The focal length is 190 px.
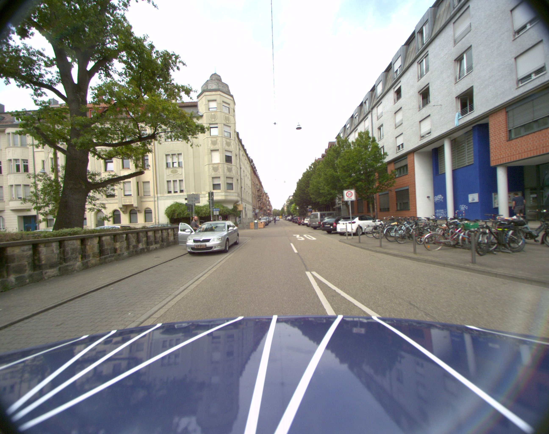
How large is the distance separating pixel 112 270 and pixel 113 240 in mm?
1435

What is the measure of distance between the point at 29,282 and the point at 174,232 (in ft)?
22.6

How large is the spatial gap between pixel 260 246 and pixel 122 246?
6.25m

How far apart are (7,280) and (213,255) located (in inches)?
217

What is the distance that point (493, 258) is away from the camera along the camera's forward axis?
5761mm

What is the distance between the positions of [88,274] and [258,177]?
63.5m

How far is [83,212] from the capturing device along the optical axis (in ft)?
34.9

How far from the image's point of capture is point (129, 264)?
7289mm

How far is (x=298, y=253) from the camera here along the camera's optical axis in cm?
855

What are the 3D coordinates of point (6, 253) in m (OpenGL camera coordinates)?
(-6.09, -0.77, -4.37)

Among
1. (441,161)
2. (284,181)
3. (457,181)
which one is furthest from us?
(284,181)

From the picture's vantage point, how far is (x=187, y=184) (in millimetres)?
26376

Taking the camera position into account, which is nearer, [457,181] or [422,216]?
[457,181]

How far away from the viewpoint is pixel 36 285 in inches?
193

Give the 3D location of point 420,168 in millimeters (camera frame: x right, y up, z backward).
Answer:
(14257, 5026, -19013)

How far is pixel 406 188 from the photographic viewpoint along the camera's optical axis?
20523 mm

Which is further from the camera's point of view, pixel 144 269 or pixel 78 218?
pixel 78 218

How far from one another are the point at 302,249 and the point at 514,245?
283 inches

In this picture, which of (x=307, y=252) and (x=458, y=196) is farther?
(x=458, y=196)

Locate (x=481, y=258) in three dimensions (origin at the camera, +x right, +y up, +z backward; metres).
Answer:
(6.11, -1.15, -5.72)

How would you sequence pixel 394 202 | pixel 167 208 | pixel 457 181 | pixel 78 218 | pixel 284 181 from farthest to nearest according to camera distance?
pixel 284 181 → pixel 167 208 → pixel 394 202 → pixel 457 181 → pixel 78 218

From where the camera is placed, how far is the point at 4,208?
26.6 metres

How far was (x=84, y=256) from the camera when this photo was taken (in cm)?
616
